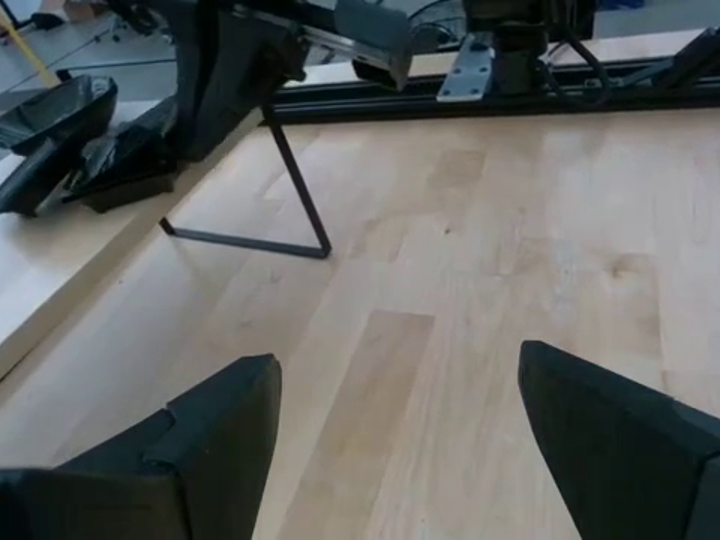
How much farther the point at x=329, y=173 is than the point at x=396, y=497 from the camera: 264 millimeters.
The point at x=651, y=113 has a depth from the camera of 469 millimeters.
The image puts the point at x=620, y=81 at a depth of 479 millimeters.
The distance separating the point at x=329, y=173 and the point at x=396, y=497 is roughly 354 millimeters.
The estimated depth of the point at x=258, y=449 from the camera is 88 millimeters.
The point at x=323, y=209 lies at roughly 481 millimeters from the camera.
